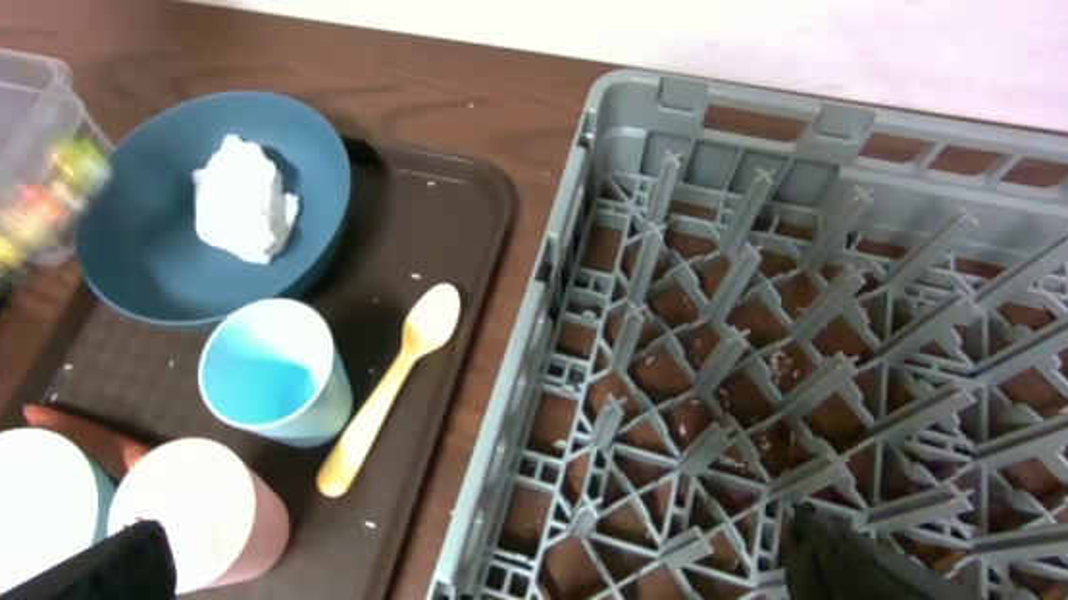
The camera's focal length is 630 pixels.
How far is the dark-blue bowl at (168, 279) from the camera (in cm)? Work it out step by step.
Physical span ≈ 20.2 cm
Opposite edges: (77, 252), (349, 163)
Span in the image = √((349 − 77)² + (252 − 163)²) = 286 px
Distance from the camera = focal length × physical span ÷ span in the image = 630 × 20.2 ÷ 286 = 44.5 cm
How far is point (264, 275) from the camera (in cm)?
46.2
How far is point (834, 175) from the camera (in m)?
0.404
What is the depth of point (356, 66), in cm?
55.3
